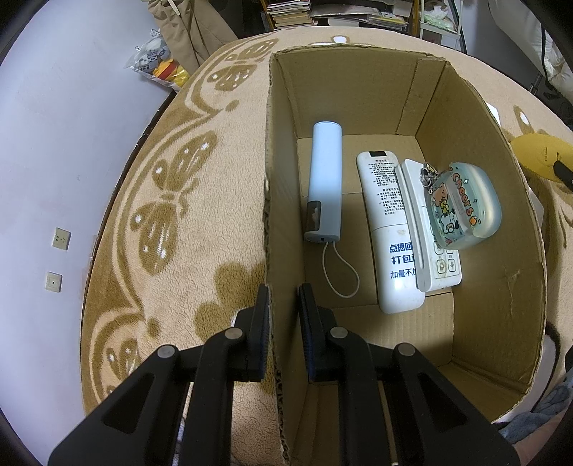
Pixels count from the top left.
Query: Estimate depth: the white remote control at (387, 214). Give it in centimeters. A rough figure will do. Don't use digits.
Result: sixteen centimetres
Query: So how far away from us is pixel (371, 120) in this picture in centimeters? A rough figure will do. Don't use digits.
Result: eighteen centimetres
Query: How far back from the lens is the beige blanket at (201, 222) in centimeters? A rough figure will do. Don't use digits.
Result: twenty-three centimetres
